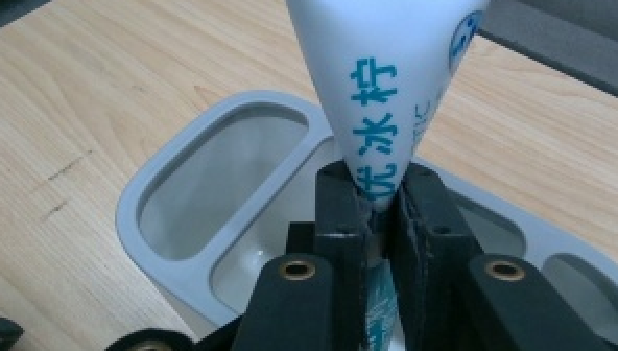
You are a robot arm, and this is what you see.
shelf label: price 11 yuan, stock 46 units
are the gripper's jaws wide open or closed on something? they're closed on something, pinching it between them.
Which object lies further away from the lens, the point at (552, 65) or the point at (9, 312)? the point at (552, 65)
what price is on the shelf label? 11 yuan
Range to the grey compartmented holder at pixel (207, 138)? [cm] about 16.0 cm
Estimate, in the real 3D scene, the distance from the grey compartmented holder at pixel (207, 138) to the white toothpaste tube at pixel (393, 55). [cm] about 10.0 cm
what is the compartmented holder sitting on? it's sitting on a light wood-grain surface.
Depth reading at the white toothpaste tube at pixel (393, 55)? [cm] about 7.3 cm
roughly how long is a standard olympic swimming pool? it's 50 metres long.
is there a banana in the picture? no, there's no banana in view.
